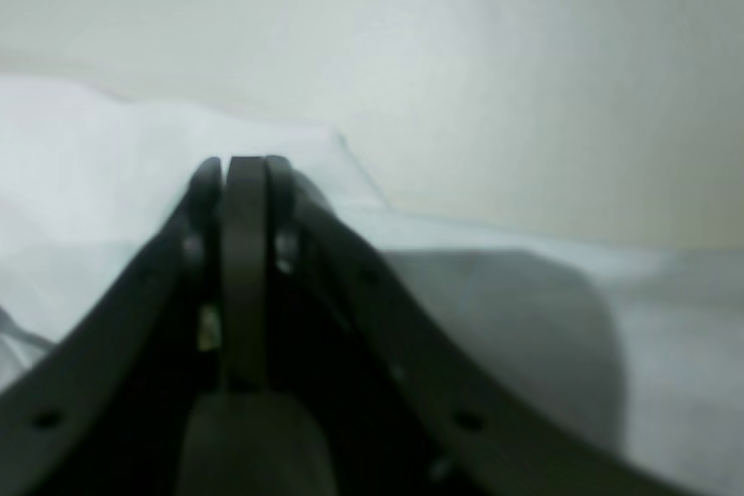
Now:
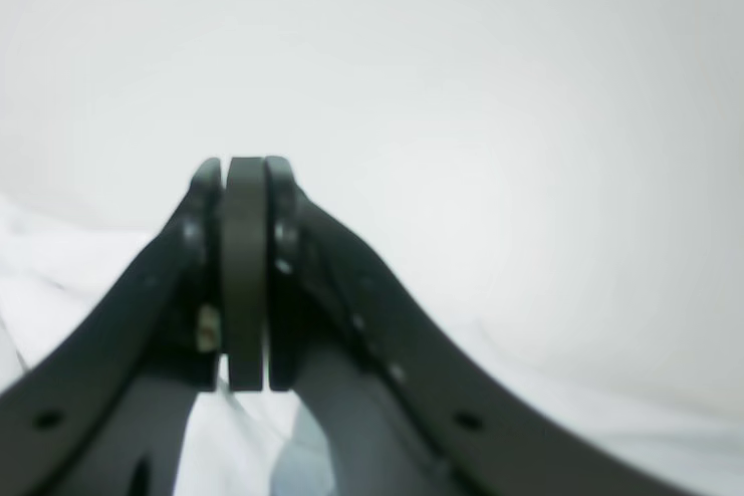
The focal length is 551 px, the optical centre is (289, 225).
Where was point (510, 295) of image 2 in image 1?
[303, 77]
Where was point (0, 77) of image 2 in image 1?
out of view
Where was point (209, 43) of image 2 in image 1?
out of view
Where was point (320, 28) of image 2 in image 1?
out of view
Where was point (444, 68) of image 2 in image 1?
out of view
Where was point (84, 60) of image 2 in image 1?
out of view
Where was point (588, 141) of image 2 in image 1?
out of view
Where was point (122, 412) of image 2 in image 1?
on the gripper
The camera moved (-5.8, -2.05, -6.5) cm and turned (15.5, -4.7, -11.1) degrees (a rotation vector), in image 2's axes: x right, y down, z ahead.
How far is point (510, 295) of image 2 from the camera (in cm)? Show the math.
Same point in image 1: (303, 77)
Lens distortion: small
With the camera's turn undone = (303, 77) rotated by (-15.5, 4.7, 11.1) degrees = (361, 238)
Disparity in x = 361 − 510 = -149 px
Pixels from centre = 361 − 289 = 72 px
Depth = (focal length × move right − pixels from centre × move ahead) ÷ disparity = (551 × (-5.8) − 72 × (-6.5)) ÷ (-149) = (-3195.8 − (-468)) ÷ (-149) = -2727.8 ÷ (-149) = 18.3 cm
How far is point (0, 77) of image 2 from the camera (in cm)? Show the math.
Same point in image 1: out of view, so can't triangulate
Depth ≈ 28.4 cm
